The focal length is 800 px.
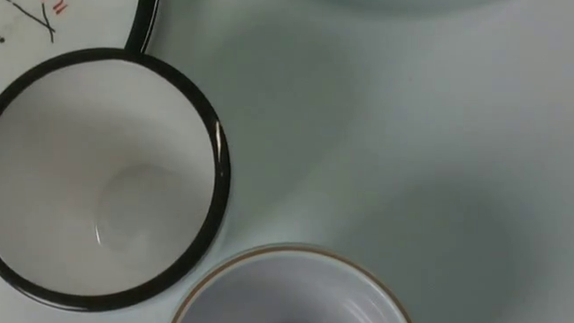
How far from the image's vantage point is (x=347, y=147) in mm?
306

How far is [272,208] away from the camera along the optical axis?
0.30 m

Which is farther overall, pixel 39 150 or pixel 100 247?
pixel 100 247

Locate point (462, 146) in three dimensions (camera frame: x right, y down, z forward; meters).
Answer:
(0.066, -0.005, 0.304)

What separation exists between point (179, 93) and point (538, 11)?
0.16 metres

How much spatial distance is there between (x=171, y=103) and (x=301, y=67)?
87 mm

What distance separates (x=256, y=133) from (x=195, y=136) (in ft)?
0.24

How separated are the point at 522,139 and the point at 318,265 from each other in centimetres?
11.9

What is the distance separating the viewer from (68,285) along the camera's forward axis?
0.23 metres

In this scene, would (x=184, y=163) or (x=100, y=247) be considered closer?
(x=184, y=163)

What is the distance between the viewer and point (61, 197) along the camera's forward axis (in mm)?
266

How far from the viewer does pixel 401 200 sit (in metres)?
0.30

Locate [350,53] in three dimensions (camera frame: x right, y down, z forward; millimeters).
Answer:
(25, -42, 315)

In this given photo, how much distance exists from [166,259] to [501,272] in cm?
12.2

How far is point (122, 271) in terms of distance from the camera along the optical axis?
290 mm

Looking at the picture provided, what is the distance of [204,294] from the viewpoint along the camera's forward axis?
0.22 meters

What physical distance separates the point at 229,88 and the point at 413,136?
73 mm

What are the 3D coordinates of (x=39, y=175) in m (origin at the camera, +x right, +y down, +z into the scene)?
(-0.079, 0.004, 0.251)

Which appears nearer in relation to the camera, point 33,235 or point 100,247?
point 33,235

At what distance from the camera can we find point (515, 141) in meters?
0.30

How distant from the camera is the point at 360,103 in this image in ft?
1.02
